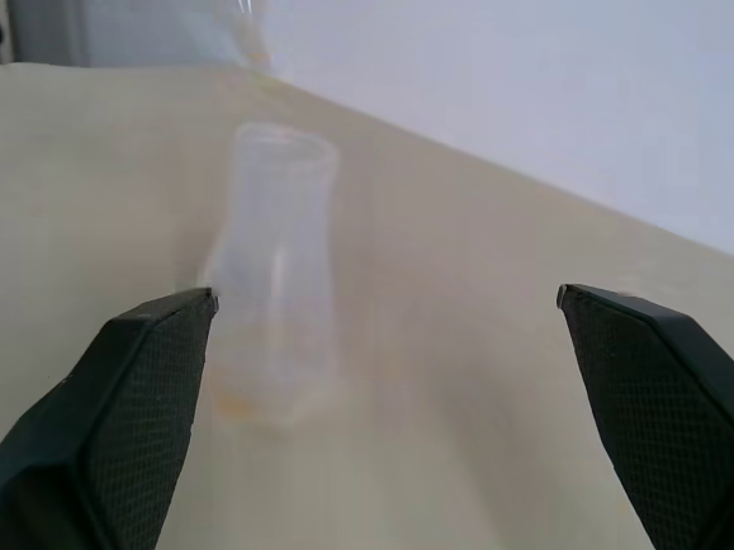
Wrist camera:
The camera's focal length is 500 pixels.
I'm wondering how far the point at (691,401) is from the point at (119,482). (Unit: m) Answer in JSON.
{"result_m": 0.072}
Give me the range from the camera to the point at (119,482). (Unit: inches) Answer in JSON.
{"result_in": 2.4}
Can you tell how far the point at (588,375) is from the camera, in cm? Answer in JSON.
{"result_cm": 9.0}
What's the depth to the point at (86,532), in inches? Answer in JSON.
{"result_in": 2.3}
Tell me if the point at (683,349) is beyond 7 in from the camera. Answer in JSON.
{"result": false}
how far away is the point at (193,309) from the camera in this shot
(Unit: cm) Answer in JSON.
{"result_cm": 9.1}
